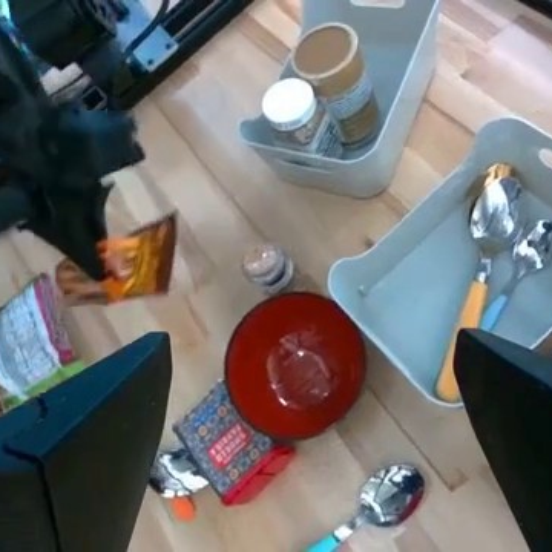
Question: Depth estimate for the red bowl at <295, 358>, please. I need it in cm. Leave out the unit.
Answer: 41.5

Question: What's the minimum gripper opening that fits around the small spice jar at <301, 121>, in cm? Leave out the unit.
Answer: 4.7

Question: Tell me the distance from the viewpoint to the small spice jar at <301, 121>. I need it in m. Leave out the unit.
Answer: 0.409

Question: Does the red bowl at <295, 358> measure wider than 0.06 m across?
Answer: yes

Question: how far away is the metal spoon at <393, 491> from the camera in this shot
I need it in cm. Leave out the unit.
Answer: 37.0

